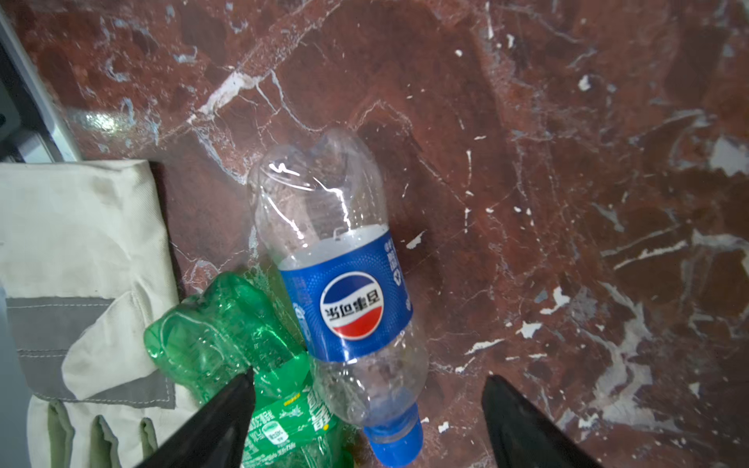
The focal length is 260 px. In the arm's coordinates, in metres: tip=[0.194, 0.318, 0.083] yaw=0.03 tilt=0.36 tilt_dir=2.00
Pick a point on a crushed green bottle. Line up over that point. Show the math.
Crushed green bottle: pixel (222, 334)
Spot straight below the gripper: (367, 358)
Error right in the picture: about -0.073 m
Error up in the picture: about 0.001 m
Picture right, in the arm's axes = (cos(yaw), sin(yaw)) = (cos(0.03), sin(0.03)) = (1.000, 0.030)
Picture up, in the arm's axes = (-sin(yaw), cos(yaw)) = (-0.030, 1.000)
Move = error right * picture right + error up * picture up = -0.073 * (1.000, 0.030) + 0.001 * (-0.030, 1.000) = (-0.073, -0.001) m
Target = tip + move = (0.194, 0.318) + (-0.073, -0.001) = (0.121, 0.317) m
Distance to move = sqrt((-0.073)^2 + (-0.001)^2) = 0.073 m
Lined up to begin with (within 0.02 m)? 0.073 >= 0.02, so no
